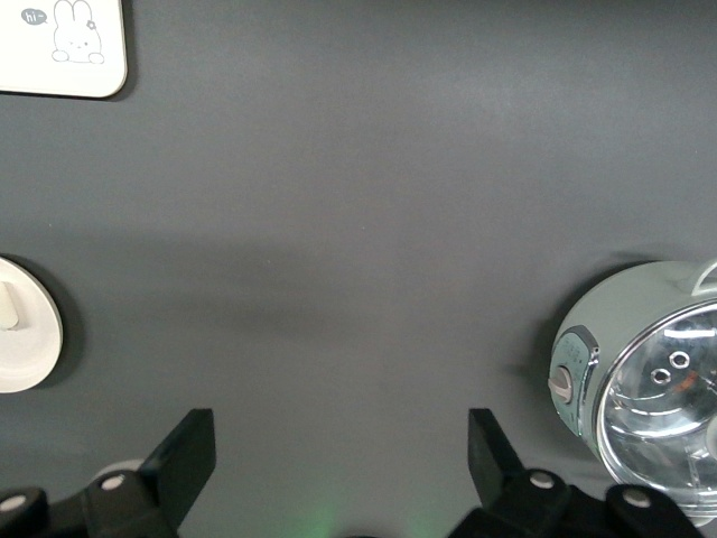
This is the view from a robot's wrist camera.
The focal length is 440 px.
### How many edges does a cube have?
Twelve

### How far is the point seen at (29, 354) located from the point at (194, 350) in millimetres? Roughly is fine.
229 mm

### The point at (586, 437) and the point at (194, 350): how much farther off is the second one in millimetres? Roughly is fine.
131 mm

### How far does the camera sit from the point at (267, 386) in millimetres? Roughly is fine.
590 mm

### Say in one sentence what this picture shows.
A robot gripper is above a grey surface that holds a pale green appliance with a clear top and a couple of whitish objects near the left edge.

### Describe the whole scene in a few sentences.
A plain grey surface is seen from above, with most of the middle empty. A pale green appliance with a control knob and a clear round top is at the right, while a round off-white object and a white item with a rabbit drawing are partly in view at the left. Two black gripper fingers reach in from the bottom edge.

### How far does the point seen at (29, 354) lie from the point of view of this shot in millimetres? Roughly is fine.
587 mm

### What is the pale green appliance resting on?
A grey surface

